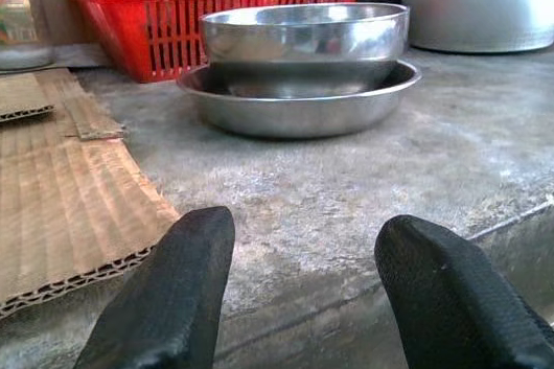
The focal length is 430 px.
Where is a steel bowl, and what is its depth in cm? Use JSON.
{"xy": [314, 49], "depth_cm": 24.5}
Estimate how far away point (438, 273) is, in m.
0.074
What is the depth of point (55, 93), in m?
0.355
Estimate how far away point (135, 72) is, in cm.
40.9
